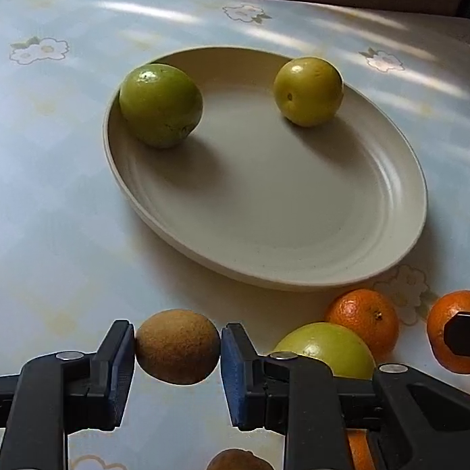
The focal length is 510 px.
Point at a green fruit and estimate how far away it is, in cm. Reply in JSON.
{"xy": [161, 105], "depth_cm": 28.0}
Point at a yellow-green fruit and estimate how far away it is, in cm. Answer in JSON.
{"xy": [307, 92], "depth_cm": 31.5}
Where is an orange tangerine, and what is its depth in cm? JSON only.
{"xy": [454, 304], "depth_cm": 19.5}
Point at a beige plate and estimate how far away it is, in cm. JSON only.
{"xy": [272, 223], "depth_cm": 27.8}
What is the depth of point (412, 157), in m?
0.305
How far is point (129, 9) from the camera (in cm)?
41.7
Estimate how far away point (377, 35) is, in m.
0.476
